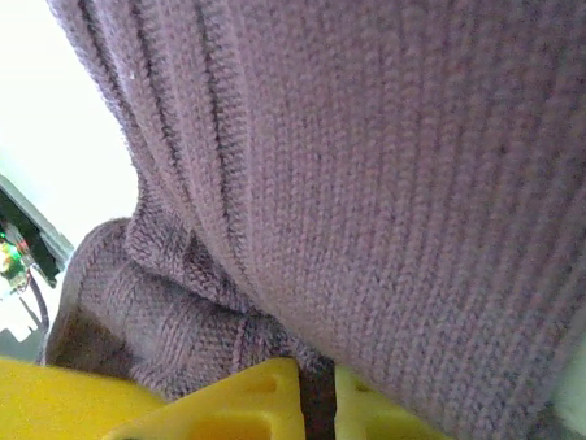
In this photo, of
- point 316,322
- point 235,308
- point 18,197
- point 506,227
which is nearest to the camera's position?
point 506,227

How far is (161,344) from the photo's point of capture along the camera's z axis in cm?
9.8

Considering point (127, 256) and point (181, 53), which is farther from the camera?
point (127, 256)

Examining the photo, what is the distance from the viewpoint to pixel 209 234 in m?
0.079

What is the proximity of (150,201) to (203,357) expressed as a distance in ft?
0.102

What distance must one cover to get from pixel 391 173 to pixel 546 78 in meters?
0.019

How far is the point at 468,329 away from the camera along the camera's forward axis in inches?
2.30

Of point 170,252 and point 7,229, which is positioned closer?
point 170,252

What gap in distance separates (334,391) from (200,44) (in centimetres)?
5.6

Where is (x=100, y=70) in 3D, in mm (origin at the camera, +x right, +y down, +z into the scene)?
(-28, -22, 75)

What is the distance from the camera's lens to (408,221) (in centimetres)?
5.8

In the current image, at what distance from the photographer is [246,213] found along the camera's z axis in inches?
2.81

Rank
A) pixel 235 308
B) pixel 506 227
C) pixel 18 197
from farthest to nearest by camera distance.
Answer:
pixel 18 197 > pixel 235 308 > pixel 506 227

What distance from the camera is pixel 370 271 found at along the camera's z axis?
0.063 meters

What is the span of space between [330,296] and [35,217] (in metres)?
0.314

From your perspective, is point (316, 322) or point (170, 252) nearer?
point (316, 322)

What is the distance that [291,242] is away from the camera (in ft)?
0.225

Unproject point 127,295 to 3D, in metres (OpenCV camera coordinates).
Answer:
(-0.032, 0.015, 0.102)

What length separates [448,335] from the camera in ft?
0.197

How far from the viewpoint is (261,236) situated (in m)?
0.071

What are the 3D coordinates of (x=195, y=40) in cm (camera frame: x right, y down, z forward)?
(-1.2, -2.2, 6.1)

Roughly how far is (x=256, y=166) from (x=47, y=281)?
1.247 ft
